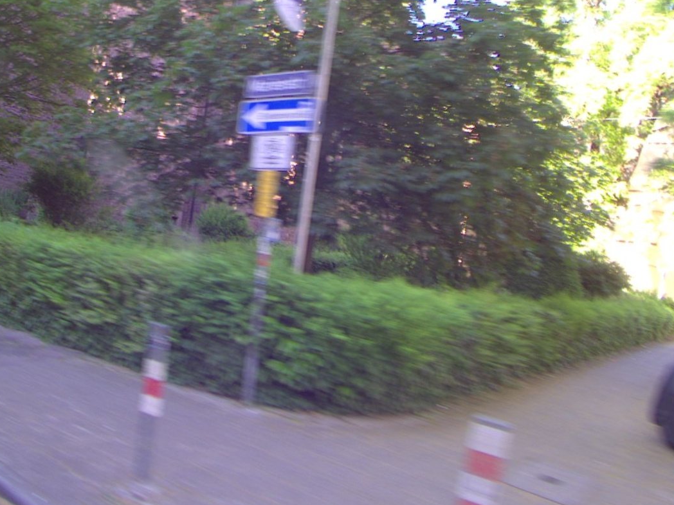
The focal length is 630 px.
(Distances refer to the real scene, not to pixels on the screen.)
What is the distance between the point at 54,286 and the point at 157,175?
375 cm

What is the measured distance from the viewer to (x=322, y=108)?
18.1 ft

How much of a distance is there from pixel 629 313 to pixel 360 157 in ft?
38.1

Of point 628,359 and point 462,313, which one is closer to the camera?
point 462,313

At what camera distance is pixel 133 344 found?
6.41 meters

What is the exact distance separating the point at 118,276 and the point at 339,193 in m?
4.43

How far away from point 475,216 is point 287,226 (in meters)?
3.68

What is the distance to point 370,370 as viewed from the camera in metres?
5.75

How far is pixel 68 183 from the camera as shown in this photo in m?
17.7

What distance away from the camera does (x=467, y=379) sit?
7.92 m

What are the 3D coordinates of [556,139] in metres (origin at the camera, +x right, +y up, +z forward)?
(3.31, 1.67, 10.15)

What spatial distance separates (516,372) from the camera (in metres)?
9.71

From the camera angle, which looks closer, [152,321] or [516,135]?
[152,321]

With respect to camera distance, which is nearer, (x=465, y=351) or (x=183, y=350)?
(x=183, y=350)

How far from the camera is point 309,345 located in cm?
563

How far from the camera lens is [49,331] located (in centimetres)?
703

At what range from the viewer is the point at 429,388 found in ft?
21.9

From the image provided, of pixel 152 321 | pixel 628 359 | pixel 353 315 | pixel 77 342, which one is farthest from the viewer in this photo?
pixel 628 359

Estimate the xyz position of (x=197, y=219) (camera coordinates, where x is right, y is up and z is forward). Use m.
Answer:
(-6.58, 1.50, 29.41)

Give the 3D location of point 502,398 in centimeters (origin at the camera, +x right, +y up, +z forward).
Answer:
(208, -180, 838)

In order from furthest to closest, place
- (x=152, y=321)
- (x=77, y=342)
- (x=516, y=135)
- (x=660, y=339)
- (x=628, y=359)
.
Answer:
(x=660, y=339)
(x=628, y=359)
(x=516, y=135)
(x=77, y=342)
(x=152, y=321)

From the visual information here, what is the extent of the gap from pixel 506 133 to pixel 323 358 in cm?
583

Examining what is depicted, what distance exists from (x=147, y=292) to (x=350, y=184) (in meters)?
3.04
